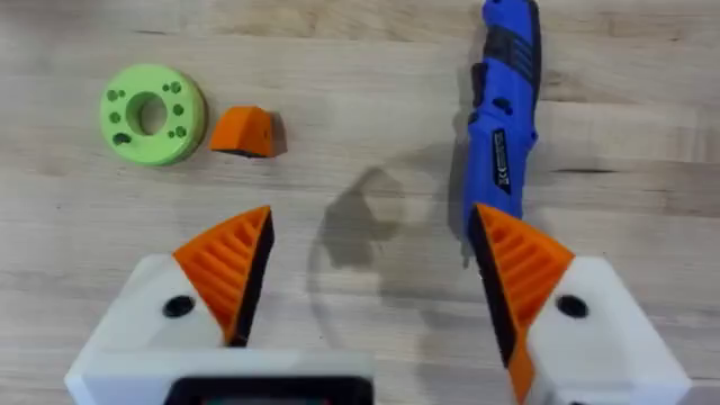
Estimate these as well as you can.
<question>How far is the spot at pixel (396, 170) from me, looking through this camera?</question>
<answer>~0.366 m</answer>
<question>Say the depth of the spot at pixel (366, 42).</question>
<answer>~0.365 m</answer>
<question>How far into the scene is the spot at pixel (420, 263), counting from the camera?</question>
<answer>~0.367 m</answer>
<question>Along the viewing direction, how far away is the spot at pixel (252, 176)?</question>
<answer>~0.374 m</answer>
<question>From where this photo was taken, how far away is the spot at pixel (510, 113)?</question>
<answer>~0.319 m</answer>
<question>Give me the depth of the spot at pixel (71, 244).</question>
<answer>~0.387 m</answer>
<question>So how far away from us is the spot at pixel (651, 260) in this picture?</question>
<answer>~0.356 m</answer>
